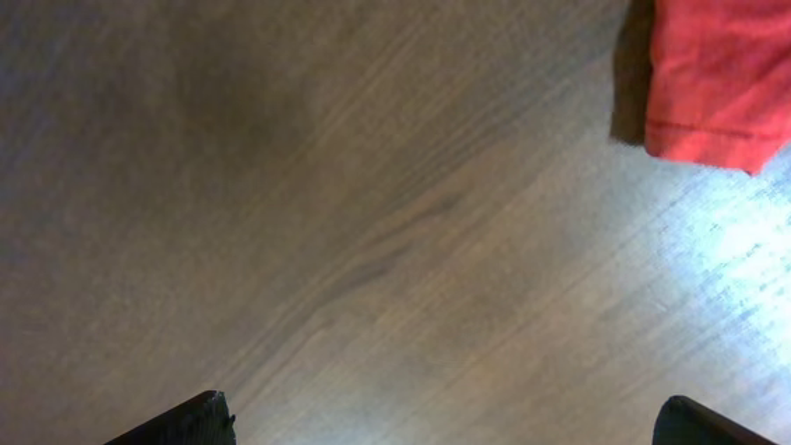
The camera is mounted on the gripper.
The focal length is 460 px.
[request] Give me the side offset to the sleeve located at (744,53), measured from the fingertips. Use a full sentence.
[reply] The left-right offset of the sleeve located at (744,53) with respect to the end effector is 12.0 cm right.
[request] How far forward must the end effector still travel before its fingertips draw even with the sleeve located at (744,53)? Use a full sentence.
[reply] The along-axis distance from the fingertips to the sleeve located at (744,53) works out to 12.6 cm.
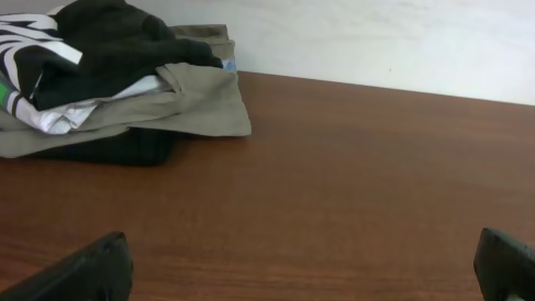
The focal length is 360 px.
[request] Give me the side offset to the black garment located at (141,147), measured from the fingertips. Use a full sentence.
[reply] The left-right offset of the black garment located at (141,147) with respect to the end effector is 17.0 cm left.
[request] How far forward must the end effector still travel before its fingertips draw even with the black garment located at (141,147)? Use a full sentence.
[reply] The along-axis distance from the fingertips to the black garment located at (141,147) works out to 24.5 cm.
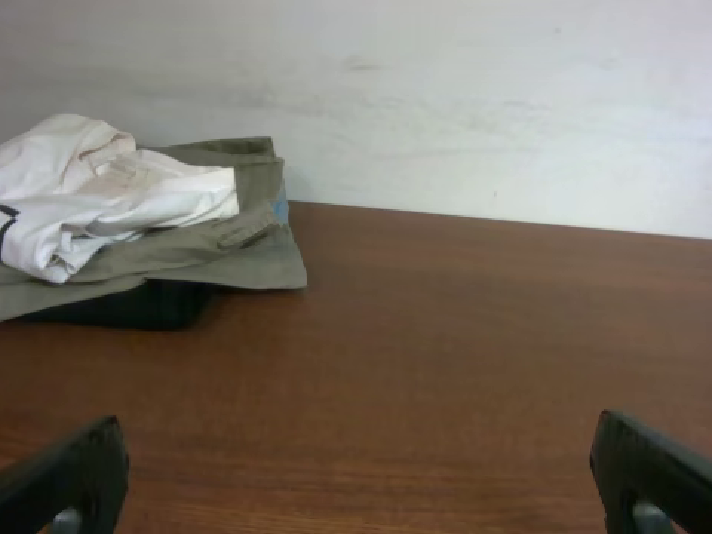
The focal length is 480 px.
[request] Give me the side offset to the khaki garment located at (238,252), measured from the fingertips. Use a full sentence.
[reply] The left-right offset of the khaki garment located at (238,252) with respect to the end effector is 11.2 cm left.
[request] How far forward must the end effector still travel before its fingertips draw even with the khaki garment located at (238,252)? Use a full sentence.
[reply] The along-axis distance from the fingertips to the khaki garment located at (238,252) works out to 31.7 cm.
